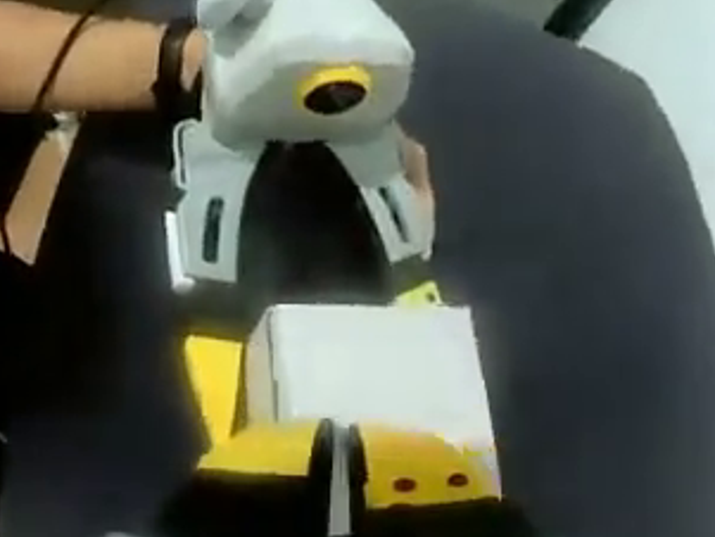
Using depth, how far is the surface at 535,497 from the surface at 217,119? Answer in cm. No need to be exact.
Roughly 33 centimetres in a straight line.

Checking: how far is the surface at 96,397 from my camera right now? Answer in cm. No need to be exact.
Estimated at 27 centimetres.

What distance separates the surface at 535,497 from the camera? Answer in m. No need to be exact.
About 0.33 metres from the camera.

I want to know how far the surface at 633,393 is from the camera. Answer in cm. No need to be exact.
Close to 39 centimetres.

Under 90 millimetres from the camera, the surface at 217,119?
Nope

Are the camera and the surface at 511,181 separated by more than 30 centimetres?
Yep

